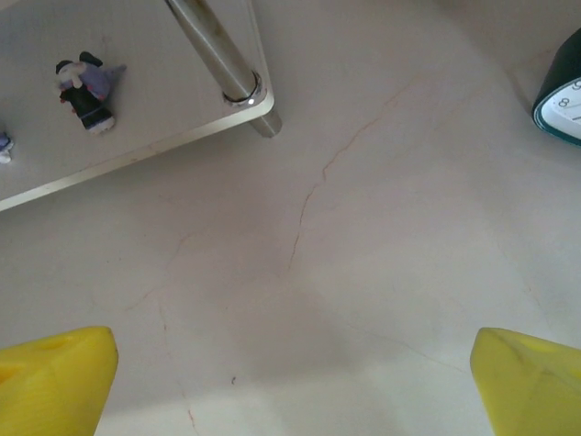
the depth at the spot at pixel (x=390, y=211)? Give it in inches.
10.9
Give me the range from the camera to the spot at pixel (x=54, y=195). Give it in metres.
0.372
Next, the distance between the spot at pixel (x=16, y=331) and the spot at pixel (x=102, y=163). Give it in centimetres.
21.3
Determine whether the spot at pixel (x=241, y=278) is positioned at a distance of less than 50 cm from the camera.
Yep
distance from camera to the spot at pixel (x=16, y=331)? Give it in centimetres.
35.4
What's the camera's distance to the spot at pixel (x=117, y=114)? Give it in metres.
0.282
